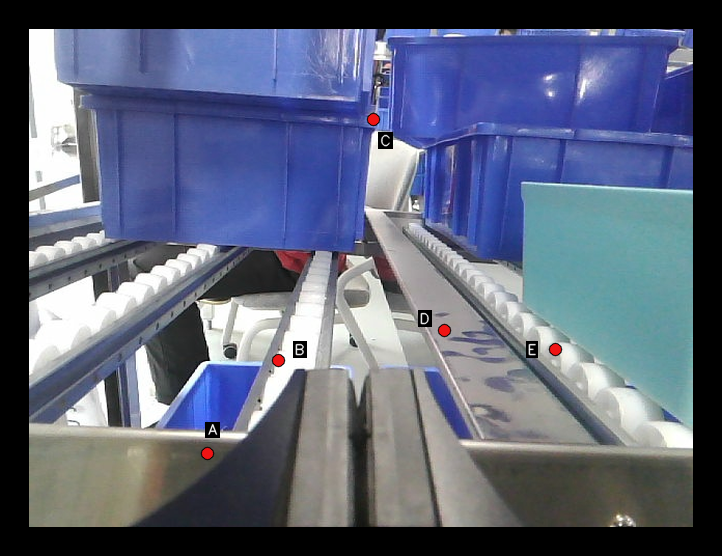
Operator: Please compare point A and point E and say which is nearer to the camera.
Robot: Point A is closer to the camera.
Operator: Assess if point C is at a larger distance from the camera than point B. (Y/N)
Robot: Y
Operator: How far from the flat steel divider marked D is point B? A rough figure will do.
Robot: They're about 0.12 m apart.
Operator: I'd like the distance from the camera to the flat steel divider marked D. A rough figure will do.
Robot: Depth: 0.37 m.
